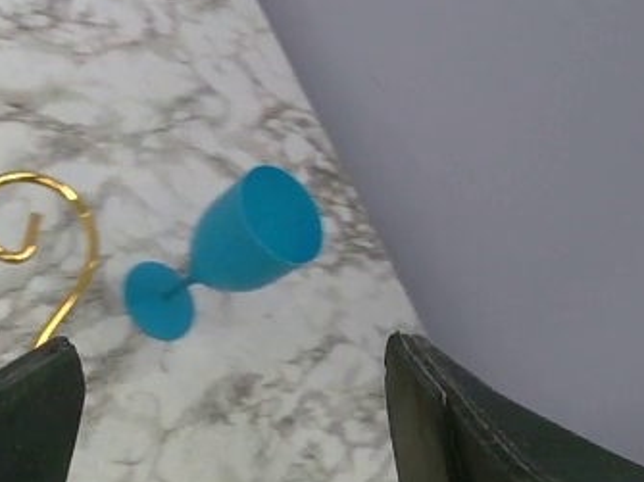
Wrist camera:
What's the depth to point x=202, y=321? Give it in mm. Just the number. 675
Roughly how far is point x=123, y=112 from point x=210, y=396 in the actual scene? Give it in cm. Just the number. 29
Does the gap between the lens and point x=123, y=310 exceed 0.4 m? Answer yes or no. Yes.
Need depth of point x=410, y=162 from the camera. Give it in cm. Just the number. 96
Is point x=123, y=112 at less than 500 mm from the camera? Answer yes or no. No.
